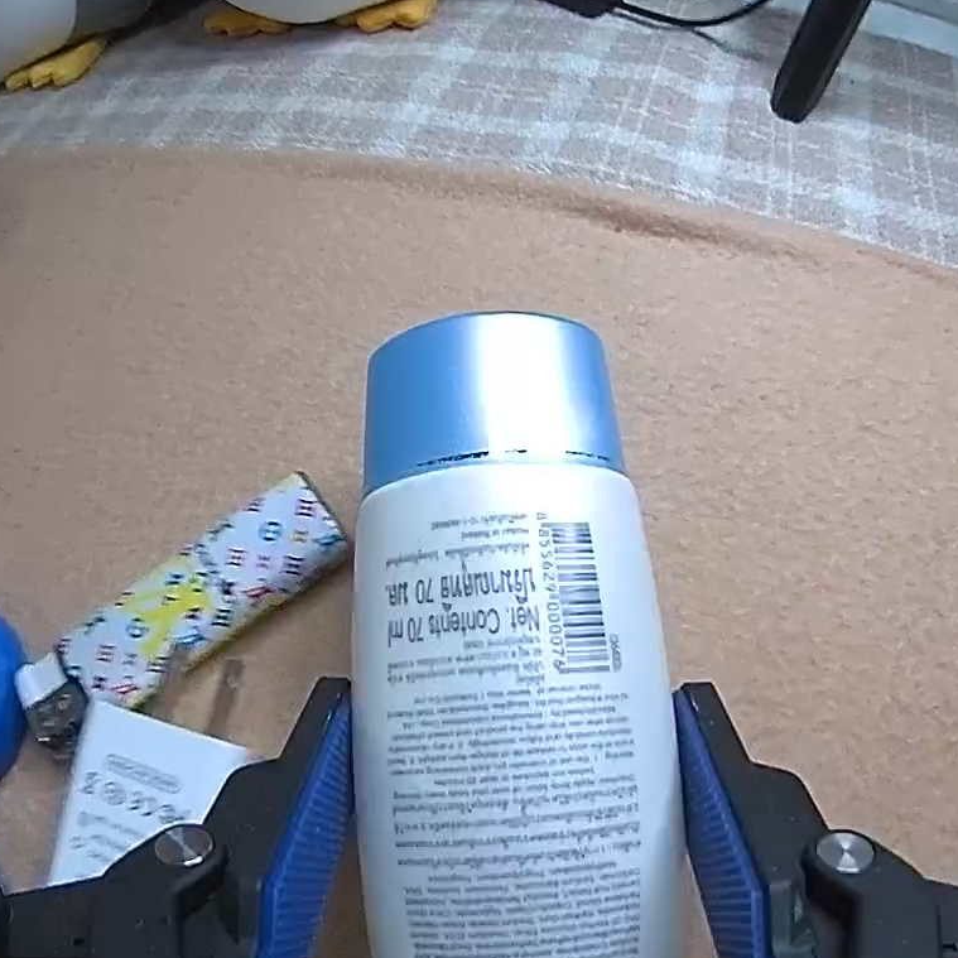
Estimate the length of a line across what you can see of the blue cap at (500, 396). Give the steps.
Real size ~ 3.8 cm
Opposite edges: (366, 408), (610, 387)
Size in pixels = sqrt((610 - 366)**2 + (408 - 387)**2) = 245 px
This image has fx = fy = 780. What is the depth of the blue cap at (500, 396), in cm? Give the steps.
Depth = focal length * real size / size in pixels = 780 * 3.8 / 245 = 12.1 cm
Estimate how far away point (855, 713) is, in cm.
13.9
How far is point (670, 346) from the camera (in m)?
0.181
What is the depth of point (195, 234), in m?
0.214
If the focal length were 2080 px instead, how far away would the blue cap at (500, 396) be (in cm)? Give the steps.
Depth = focal length * real size / size in pixels = 2080 * 3.8 / 245 = 32.3 cm
